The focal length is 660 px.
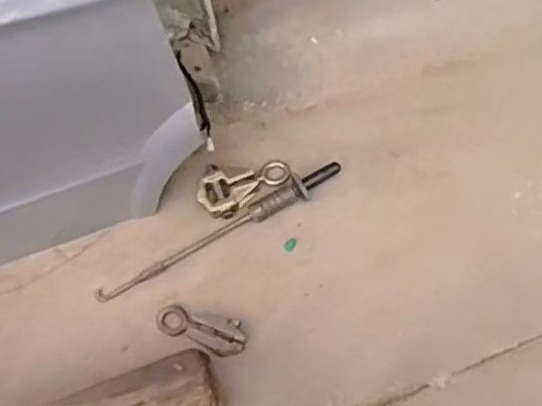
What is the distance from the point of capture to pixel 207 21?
1484mm

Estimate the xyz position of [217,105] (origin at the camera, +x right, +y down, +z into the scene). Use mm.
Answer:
(-122, -228, 1560)

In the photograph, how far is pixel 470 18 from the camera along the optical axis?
158.6cm

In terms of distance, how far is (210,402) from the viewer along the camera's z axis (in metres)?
1.24

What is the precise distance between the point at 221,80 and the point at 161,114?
1.107ft

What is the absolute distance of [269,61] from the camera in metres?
1.60

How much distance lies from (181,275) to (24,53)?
55.3 cm

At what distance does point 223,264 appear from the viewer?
1440 millimetres

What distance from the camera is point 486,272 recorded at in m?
1.39

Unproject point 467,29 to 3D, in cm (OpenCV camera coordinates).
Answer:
(48.6, -43.2, 158.3)

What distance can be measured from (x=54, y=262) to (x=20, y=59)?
0.51 metres

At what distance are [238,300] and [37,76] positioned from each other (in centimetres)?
58.3

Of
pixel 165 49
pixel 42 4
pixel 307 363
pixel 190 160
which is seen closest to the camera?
pixel 42 4

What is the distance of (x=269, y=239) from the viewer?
1.45 m

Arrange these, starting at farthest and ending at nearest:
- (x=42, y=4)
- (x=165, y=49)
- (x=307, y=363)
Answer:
1. (x=307, y=363)
2. (x=165, y=49)
3. (x=42, y=4)

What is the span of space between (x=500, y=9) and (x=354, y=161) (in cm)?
55.6

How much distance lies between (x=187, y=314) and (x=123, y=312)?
141mm

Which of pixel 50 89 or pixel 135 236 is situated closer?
pixel 50 89

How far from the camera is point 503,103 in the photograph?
1535 mm

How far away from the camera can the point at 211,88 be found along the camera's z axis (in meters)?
1.56

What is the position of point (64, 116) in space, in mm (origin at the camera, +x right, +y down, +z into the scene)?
(-370, -158, 1245)

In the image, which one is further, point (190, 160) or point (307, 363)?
point (190, 160)

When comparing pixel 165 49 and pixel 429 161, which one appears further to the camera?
pixel 429 161
